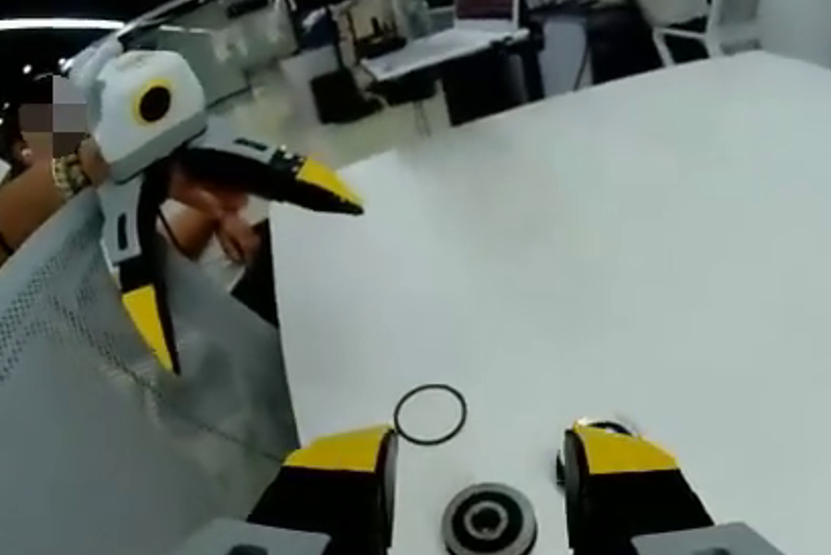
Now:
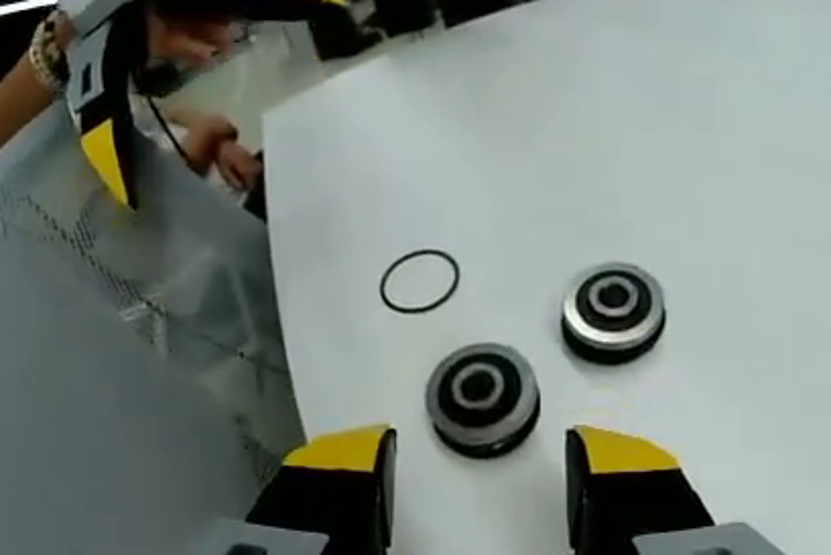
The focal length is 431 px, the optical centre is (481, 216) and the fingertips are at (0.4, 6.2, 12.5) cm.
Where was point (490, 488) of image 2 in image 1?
out of view
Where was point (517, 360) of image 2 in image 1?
[519, 499]
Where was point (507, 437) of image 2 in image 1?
out of view
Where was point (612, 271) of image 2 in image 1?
[609, 422]
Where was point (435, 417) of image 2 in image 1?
[448, 541]
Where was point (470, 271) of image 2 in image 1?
[475, 403]
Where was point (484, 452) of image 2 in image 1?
out of view
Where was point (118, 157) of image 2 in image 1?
[161, 321]
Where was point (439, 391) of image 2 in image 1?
[453, 521]
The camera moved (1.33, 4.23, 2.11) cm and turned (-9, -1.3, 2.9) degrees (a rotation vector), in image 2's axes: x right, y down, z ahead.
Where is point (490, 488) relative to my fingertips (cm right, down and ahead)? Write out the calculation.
In image 1: out of view, so can't triangulate
Depth ≈ 13.6 cm
Right of the camera ≈ 0.4 cm
Down from the camera ≈ 10.0 cm
Offset = (right, down, depth) - fingertips = (0.4, 10.0, 13.6) - (0.4, 6.2, 12.5) = (0.0, 3.8, 1.1) cm
Would the fingertips close on that exact spot? no
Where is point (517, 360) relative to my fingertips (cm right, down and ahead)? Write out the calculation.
In image 1: (519, 499)
Lens distortion: too large to triangulate
Depth ≈ 15.6 cm
Right of the camera ≈ 1.4 cm
Down from the camera ≈ 5.4 cm
Offset = (right, down, depth) - fingertips = (1.4, 5.4, 15.6) - (0.4, 6.2, 12.5) = (1.0, -0.8, 3.1) cm
Would the fingertips close on that exact spot? no
